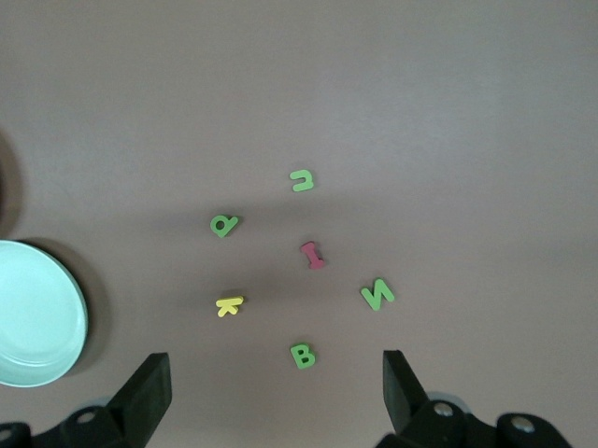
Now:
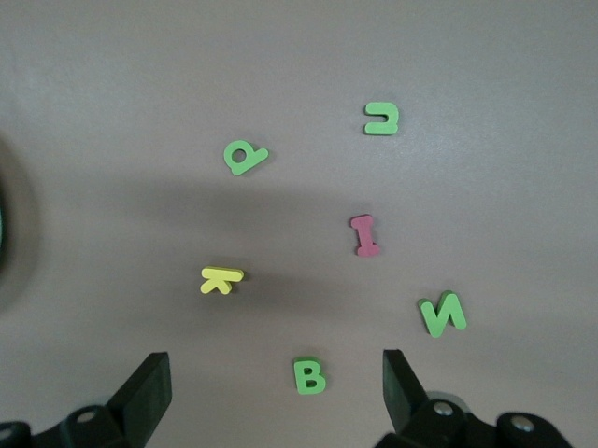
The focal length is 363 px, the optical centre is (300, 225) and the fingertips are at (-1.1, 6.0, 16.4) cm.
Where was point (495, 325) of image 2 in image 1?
[414, 293]
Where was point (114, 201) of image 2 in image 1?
[150, 271]
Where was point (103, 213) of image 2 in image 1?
[145, 280]
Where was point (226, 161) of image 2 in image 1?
[213, 230]
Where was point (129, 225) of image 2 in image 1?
[163, 284]
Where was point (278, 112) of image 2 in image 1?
[238, 191]
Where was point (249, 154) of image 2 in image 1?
[226, 222]
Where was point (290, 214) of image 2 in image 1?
[261, 253]
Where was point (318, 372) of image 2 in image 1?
[308, 351]
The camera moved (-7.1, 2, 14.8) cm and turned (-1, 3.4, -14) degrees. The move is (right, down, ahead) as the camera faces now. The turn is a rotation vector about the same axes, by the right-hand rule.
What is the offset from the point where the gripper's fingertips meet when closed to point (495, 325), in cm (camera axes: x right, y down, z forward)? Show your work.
Same point in image 1: (414, 293)
Lens distortion: small
Corrected for the turn = (414, 293) rotated by (1, -3.4, 14) degrees = (372, 308)
Disparity in x = 372 − 495 = -123 px
Pixels from centre = 372 − 300 = 72 px
Depth = (focal length × move right − pixels from centre × move ahead) ÷ disparity = (363 × (-7.1) − 72 × 14.8) ÷ (-123) = (-2577.3 − 1065.6) ÷ (-123) = -3642.9 ÷ (-123) = 29.6 cm
Right of the camera ≈ 16.0 cm
Down from the camera ≈ 8.3 cm
Offset = (right, down, depth) − fingertips = (16.0, 8.3, 29.6) − (-1.1, 6.0, 16.4) = (17.1, 2.3, 13.2) cm
Between the fingers? no
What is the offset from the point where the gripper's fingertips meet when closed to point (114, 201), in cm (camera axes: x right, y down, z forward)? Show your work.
Same point in image 1: (150, 271)
Lens distortion: small
Corrected for the turn = (150, 271) rotated by (1, -3.4, 14) degrees = (118, 225)
Disparity in y = 225 − 201 = 24 px
Pixels from centre = 225 − 225 = 0 px
Depth = (focal length × move down − pixels from centre × move ahead) ÷ disparity = (363 × 2 − 0 × 14.8) ÷ 24 = (726 − 0) ÷ 24 = 726 ÷ 24 = 30.2 cm
Right of the camera ≈ -15.7 cm
Down from the camera ≈ -2.1 cm
Offset = (right, down, depth) − fingertips = (-15.7, -2.1, 30.2) − (-1.1, 6.0, 16.4) = (-14.6, -8.1, 13.8) cm
Between the fingers? no
